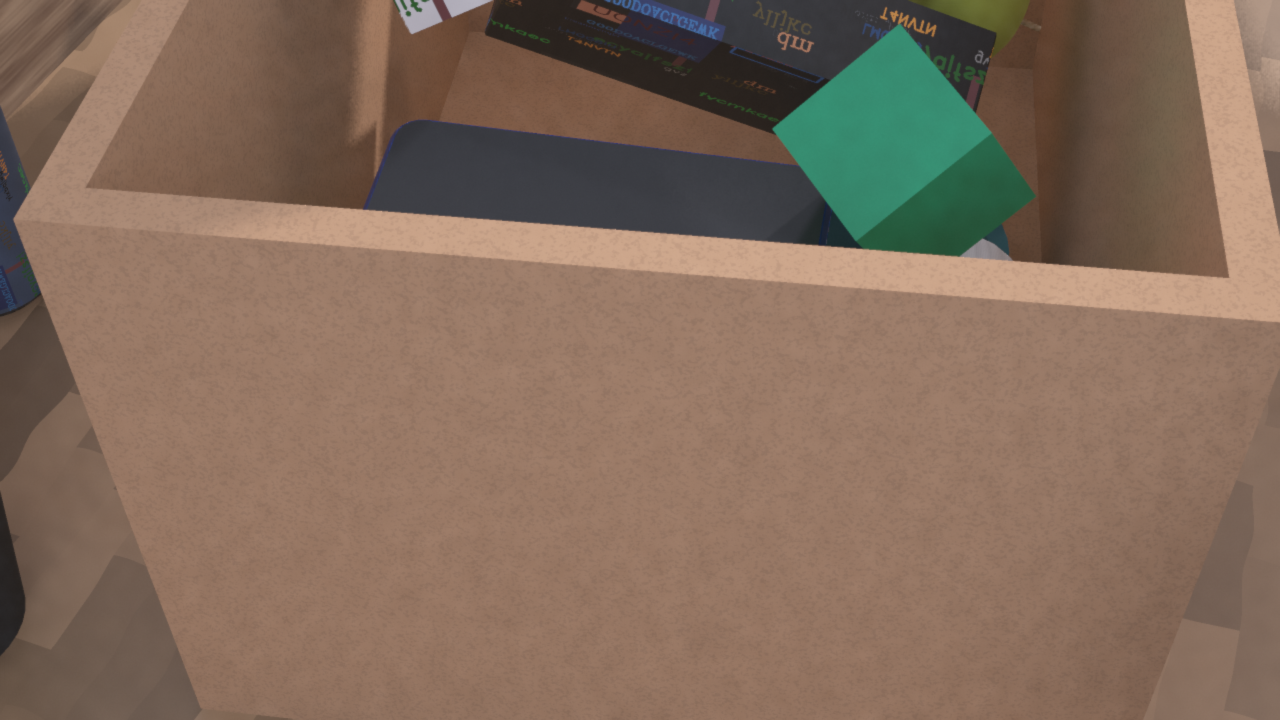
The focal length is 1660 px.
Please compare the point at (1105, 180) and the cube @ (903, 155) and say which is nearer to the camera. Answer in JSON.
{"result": "cube @ (903, 155)"}

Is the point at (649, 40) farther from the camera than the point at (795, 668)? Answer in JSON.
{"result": true}

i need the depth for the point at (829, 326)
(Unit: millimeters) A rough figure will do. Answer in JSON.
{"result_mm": 390}

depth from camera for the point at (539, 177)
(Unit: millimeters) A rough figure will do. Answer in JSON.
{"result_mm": 523}

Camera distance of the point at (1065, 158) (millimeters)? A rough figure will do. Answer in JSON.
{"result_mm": 657}

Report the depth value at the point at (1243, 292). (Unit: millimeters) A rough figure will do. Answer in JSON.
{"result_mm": 377}

